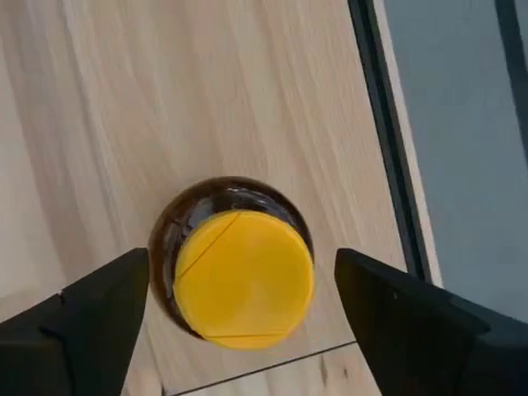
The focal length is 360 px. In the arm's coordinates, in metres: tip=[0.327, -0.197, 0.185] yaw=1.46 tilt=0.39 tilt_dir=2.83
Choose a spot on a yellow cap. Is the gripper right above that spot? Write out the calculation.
Yellow cap: at (243, 284)
Where the gripper would land: (240, 255)
Gap right in the picture ≈ 0.001 m
Gap up in the picture ≈ -0.010 m
Picture right, in the arm's axes = (cos(yaw), sin(yaw)) = (cos(1.46), sin(1.46)) = (0.111, 0.994)
Picture up, in the arm's axes = (-sin(yaw), cos(yaw)) = (-0.994, 0.111)
Move = gap right × picture right + gap up × picture up = 0.001 × (0.111, 0.994) + (-0.010) × (-0.994, 0.111) = (0.010, 0.000) m
New position = tip + move = (0.327, -0.197) + (0.010, 0.000) = (0.337, -0.197) m
Length of the move = √(0.010² + 0.000²) = 0.010 m
Lined up (within 0.02 m)? 0.010 < 0.02, so yes
